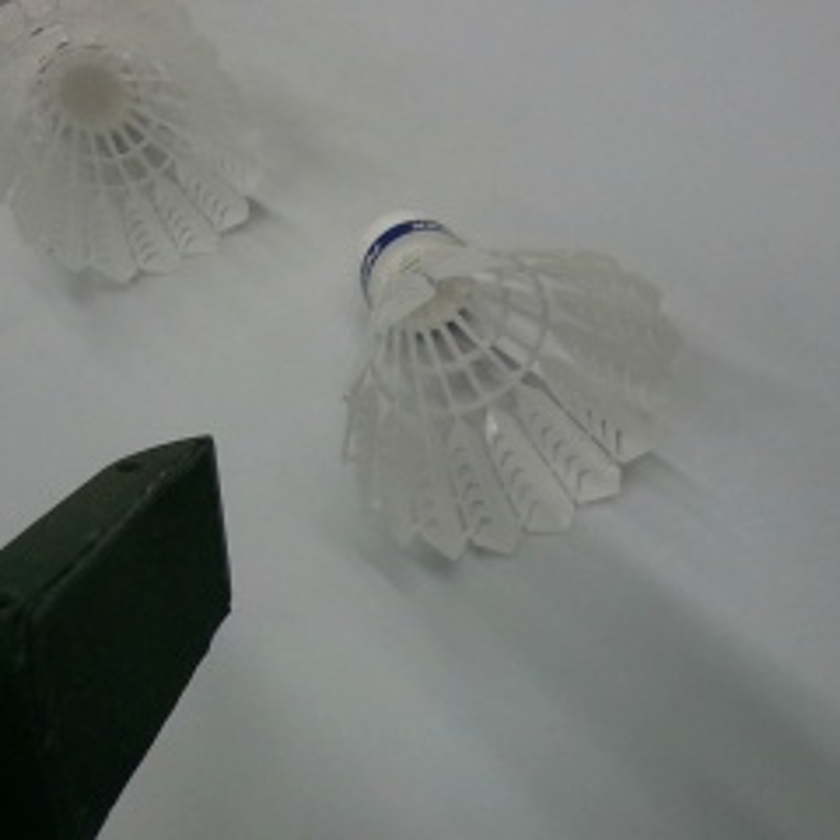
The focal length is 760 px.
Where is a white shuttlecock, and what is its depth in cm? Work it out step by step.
Location: (509, 386)
Edges: (362, 370), (656, 436)
Apparent span = √((656 − 362)² + (436 − 370)²) = 301 px
Actual span ≈ 6.7 cm
Depth = focal length × actual span / apparent span = 760 × 6.7 / 301 = 16.9 cm
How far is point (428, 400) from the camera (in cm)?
17.1
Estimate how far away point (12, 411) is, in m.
0.19
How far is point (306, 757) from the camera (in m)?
0.14
